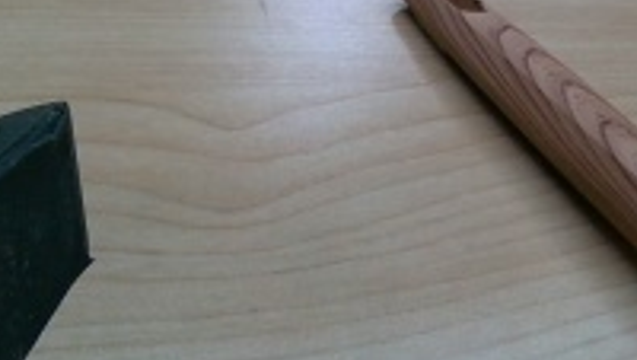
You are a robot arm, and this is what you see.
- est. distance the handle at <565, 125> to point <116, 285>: 10.8 centimeters
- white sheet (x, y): white sheet not found
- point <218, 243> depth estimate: 14.8 centimeters
